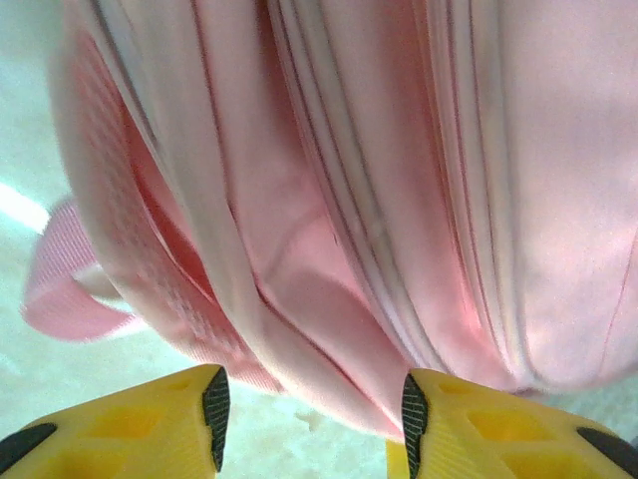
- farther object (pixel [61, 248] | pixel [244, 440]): pixel [244, 440]
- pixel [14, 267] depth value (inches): 5.9
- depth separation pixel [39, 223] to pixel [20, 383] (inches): 1.0
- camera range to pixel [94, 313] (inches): 6.5
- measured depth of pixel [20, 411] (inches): 7.0
